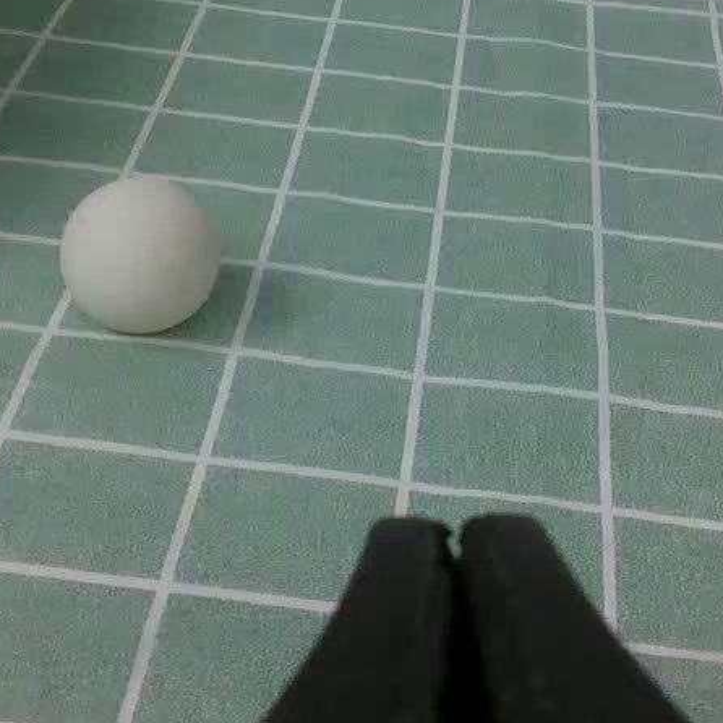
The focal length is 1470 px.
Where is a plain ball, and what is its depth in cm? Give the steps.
Pixel: (140, 255)
Endpoints: (59, 254), (221, 254)
Apparent size = 221 - 59 = 162 px
Physical size ≈ 4.1 cm
Distance from the camera = focal length · physical size / apparent size = 1470 · 4.1 / 162 = 37.2 cm
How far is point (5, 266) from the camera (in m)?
0.398
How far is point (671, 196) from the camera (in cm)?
46.8
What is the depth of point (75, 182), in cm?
43.5
